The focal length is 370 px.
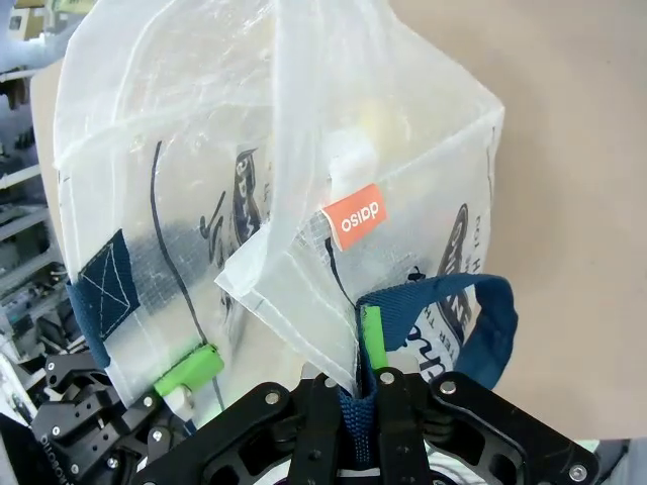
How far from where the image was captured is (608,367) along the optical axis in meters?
0.347

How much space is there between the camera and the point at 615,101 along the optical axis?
26.5 centimetres

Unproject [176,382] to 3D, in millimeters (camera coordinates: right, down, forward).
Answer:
(-76, 67, 165)

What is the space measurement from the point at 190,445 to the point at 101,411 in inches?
3.79

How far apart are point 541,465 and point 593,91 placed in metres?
0.361

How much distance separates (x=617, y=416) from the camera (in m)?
0.358

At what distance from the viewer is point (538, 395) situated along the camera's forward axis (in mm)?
390

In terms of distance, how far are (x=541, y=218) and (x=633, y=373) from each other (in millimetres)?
258

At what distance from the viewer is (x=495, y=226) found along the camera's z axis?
13.75 inches

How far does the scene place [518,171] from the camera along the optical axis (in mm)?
324

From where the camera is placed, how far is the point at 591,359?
35.2 centimetres

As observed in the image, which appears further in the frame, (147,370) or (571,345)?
(571,345)

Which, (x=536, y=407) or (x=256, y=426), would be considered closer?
(x=256, y=426)

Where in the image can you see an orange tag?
[357,217]

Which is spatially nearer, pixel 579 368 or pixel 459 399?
pixel 459 399

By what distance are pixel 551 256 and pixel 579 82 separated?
0.183 meters

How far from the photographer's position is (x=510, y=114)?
0.309 meters

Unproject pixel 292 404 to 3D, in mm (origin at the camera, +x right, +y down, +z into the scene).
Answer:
(-10, 44, 97)
